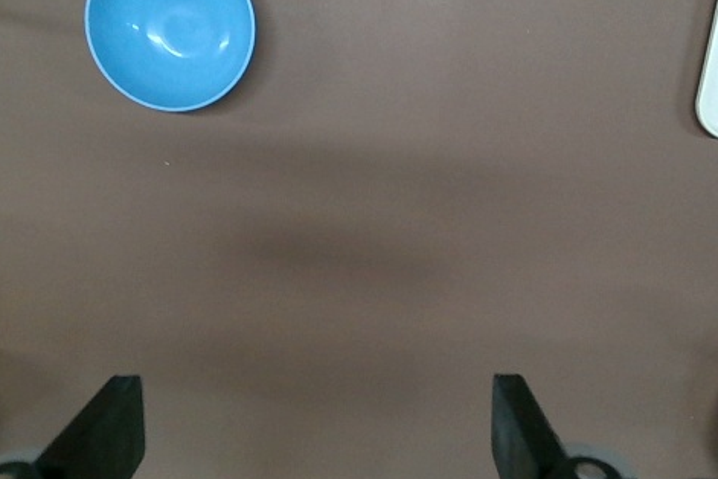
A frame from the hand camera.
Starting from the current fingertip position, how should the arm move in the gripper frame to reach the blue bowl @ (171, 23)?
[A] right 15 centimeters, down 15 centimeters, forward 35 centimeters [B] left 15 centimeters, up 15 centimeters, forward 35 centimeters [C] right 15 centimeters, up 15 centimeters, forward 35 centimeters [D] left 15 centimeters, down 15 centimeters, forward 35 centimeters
B
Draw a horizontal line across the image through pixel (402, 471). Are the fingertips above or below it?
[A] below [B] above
B
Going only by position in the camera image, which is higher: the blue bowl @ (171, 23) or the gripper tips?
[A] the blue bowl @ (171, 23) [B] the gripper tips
A
